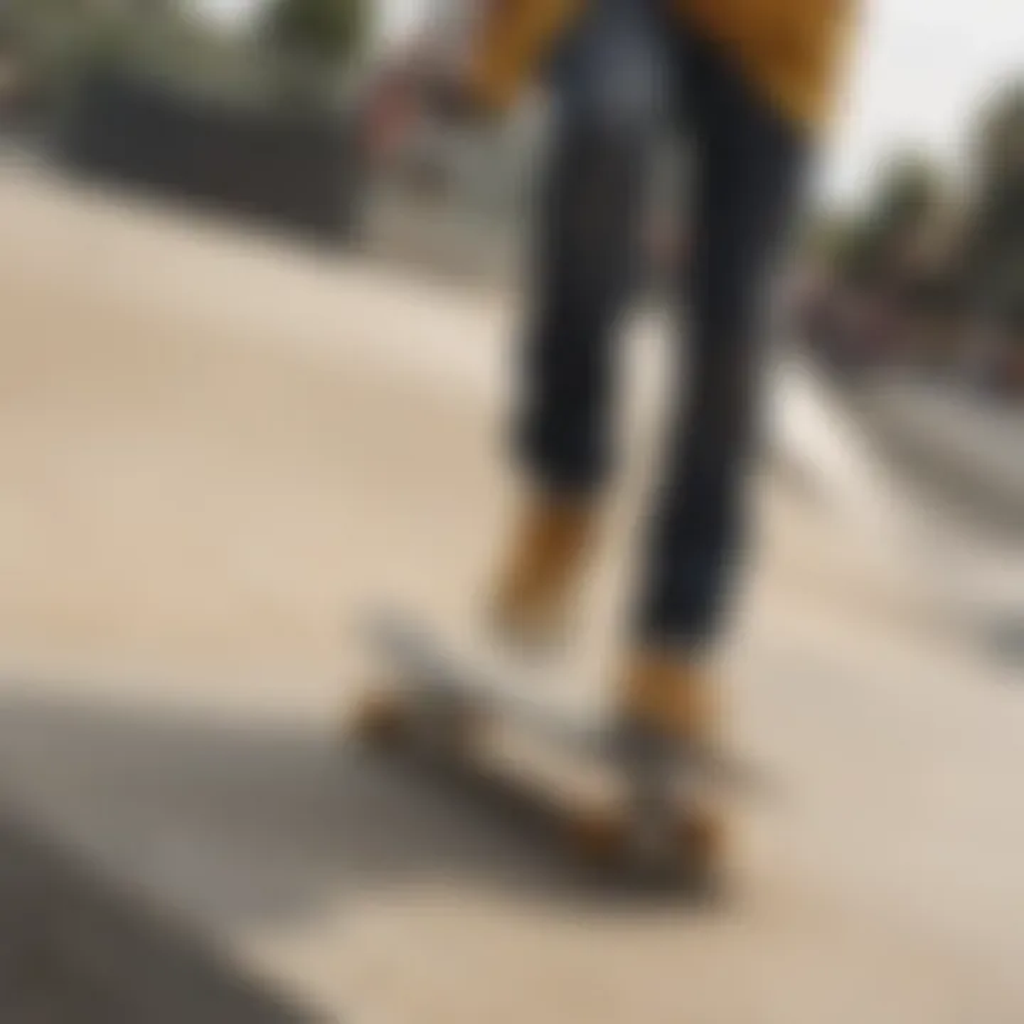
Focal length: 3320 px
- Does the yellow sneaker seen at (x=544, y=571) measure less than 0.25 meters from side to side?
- Yes.
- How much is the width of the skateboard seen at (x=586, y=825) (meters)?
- Around 0.177 meters.
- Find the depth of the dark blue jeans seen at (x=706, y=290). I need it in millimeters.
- Around 4464 millimeters.
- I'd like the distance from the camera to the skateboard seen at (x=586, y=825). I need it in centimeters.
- Around 452.6 centimeters.
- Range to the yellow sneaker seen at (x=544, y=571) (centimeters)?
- Around 475.8 centimeters.
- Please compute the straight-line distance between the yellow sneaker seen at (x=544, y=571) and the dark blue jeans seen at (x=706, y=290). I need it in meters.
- Around 0.528 meters.
